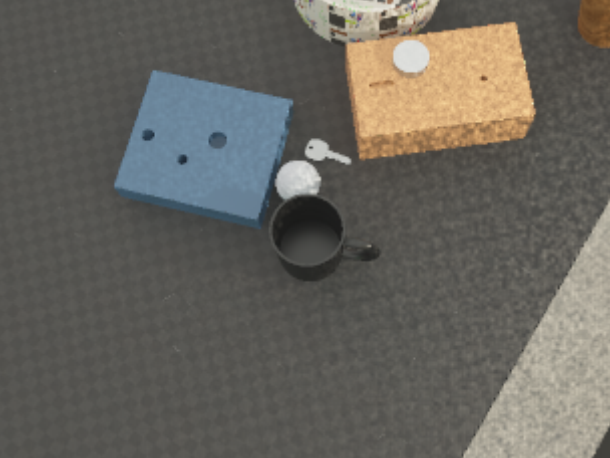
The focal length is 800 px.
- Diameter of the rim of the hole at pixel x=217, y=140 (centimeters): 2 centimeters
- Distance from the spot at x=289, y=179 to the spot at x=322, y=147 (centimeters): 7 centimeters
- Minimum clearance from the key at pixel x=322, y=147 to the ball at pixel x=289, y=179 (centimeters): 2 centimeters
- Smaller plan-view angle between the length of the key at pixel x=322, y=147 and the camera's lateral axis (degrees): 23 deg
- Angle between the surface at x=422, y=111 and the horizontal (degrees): 0 deg
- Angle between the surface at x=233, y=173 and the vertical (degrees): 90 deg
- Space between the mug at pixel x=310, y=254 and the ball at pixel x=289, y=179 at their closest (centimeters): 1 centimeter
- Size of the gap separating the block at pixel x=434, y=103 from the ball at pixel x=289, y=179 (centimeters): 5 centimeters
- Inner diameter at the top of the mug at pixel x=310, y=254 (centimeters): 7 centimeters
